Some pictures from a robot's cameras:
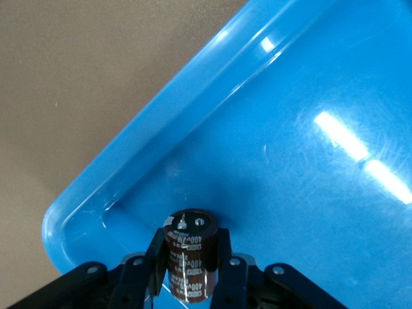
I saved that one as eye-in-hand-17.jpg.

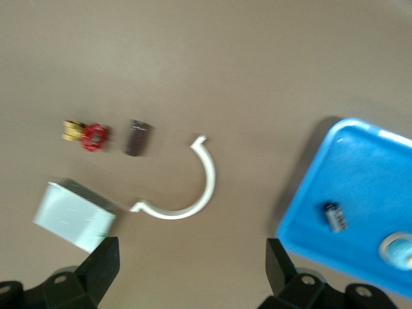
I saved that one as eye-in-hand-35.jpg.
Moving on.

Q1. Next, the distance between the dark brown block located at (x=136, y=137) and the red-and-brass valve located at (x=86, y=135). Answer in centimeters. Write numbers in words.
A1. Eight centimetres.

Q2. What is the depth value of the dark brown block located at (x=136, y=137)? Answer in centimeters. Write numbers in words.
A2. Forty-four centimetres.

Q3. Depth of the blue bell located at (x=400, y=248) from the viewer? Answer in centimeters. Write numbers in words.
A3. Forty-six centimetres.

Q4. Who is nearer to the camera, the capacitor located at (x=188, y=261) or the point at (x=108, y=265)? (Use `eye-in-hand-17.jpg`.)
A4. The capacitor located at (x=188, y=261).

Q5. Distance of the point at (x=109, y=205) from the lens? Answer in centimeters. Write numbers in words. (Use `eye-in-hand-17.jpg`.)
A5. Seventeen centimetres.

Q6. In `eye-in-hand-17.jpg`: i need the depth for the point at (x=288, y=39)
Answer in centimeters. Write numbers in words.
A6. Twelve centimetres.

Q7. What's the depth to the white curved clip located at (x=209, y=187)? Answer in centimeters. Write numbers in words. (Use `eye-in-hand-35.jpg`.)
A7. Forty-five centimetres.

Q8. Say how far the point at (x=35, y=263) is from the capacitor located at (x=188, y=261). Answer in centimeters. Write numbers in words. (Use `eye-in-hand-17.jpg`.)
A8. Fifteen centimetres.

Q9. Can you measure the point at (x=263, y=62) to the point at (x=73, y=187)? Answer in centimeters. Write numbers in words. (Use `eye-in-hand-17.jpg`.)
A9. Twelve centimetres.

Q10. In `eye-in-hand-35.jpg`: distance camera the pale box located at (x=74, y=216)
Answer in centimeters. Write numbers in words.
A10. Forty-seven centimetres.

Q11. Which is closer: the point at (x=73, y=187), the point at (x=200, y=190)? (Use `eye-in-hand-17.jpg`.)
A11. The point at (x=73, y=187).

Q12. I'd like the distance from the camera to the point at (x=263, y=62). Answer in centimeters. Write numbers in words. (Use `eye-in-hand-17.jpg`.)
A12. Thirteen centimetres.

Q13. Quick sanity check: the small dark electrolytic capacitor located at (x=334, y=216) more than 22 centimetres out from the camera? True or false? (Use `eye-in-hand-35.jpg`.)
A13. True.

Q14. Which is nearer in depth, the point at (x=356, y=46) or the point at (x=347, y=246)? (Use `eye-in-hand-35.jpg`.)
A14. The point at (x=356, y=46).

